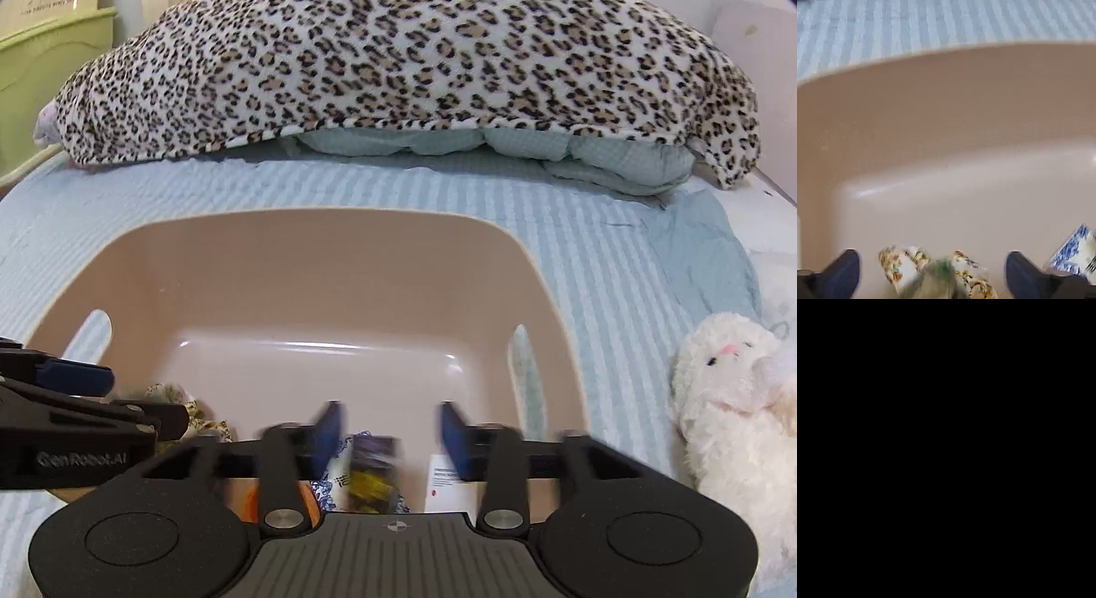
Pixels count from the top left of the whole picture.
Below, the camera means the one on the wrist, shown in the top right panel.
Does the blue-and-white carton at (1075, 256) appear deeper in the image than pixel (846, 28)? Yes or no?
No
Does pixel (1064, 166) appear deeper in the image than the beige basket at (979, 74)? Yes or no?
Yes
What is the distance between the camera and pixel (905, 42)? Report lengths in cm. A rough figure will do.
40 cm
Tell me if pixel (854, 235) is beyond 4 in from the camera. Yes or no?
Yes
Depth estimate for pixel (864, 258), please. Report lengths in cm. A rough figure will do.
24 cm
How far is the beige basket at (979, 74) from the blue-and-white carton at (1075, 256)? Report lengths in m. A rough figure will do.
0.14 m
